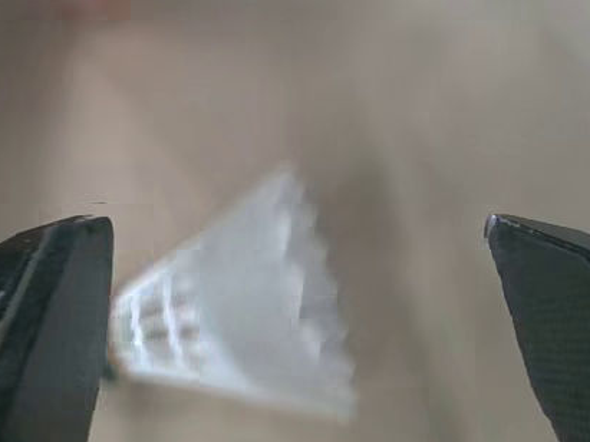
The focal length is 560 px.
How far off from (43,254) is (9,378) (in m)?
0.019

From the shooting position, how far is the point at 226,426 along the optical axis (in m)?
0.141

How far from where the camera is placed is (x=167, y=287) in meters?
0.156

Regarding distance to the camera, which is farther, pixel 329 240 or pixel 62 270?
pixel 329 240

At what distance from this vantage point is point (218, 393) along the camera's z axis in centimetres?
14.5

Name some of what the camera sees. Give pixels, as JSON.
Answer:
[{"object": "shuttlecock", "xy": [246, 302]}]

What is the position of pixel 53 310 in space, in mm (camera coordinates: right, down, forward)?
(-29, 11, 66)

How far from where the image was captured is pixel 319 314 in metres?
0.157

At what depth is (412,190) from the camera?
0.182 meters

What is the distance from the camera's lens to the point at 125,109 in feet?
0.652

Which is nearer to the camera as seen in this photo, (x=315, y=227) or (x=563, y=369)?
(x=563, y=369)

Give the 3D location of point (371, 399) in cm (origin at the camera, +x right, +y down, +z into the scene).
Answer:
(1.9, 4.4, 14.5)

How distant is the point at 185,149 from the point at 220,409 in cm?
8.7

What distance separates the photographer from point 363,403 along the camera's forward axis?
0.474 feet

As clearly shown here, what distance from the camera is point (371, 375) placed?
0.486 feet

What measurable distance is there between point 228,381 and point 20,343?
93mm
